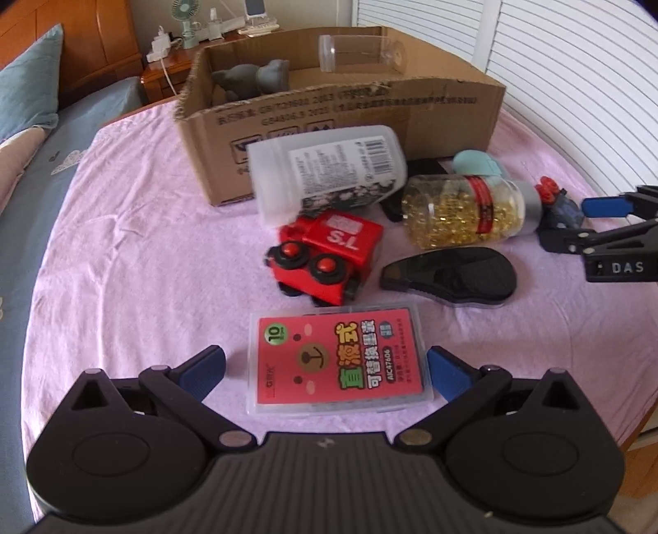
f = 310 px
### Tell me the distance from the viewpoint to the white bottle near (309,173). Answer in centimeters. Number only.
14.5

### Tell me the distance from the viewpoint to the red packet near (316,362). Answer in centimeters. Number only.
13.9

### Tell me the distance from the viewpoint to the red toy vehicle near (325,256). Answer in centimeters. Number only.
15.0

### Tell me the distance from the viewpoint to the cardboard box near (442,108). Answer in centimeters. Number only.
18.9

